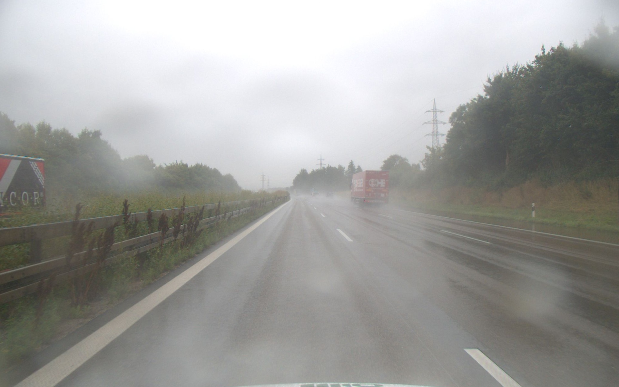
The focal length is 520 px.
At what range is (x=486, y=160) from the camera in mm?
60630

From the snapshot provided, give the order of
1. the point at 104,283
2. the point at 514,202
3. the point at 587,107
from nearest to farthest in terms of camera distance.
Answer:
the point at 104,283, the point at 587,107, the point at 514,202

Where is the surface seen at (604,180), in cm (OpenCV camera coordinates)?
(1834, -59, 3294)

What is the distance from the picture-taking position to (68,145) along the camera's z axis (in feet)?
242

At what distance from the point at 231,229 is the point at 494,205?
105 ft

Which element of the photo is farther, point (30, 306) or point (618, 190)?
point (618, 190)

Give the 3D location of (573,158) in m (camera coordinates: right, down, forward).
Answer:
(20.77, -2.45, 41.75)

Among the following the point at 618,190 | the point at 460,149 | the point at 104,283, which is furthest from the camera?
the point at 460,149

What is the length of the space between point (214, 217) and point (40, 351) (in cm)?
1429

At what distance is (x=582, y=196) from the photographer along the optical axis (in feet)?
111

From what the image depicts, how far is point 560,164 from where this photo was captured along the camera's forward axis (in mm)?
43630

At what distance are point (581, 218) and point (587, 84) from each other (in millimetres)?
9049

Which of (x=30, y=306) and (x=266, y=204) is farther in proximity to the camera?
(x=266, y=204)

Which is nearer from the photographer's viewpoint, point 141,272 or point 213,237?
point 141,272

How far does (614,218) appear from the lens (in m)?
27.6

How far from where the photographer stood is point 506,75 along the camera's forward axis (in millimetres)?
54323

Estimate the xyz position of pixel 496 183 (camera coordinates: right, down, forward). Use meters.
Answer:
(17.52, -0.57, 50.16)

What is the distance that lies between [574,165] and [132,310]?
39.1m

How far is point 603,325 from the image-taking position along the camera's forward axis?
6.23 meters

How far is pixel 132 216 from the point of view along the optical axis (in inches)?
378

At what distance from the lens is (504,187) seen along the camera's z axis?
1930 inches

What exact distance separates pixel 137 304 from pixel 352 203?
50.0m

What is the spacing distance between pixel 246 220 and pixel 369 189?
32.7m
